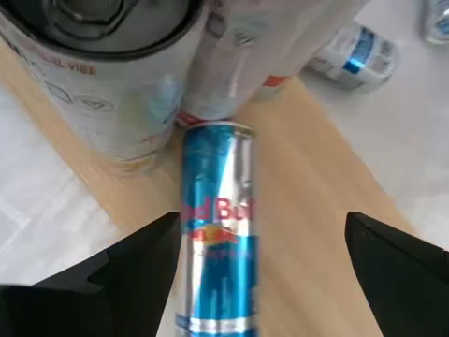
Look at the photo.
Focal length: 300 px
Query: How much should the hand move in the plane perpendicular to the gripper's axis to point right at the can seen at (217,275)? Give it in cm. Count left and down as positive.
Result: 1.9, 5.8
Query: fingertips to the can seen at (217,275), forward component along the gripper's pointing direction only? Give it in cm.
Result: 4.3
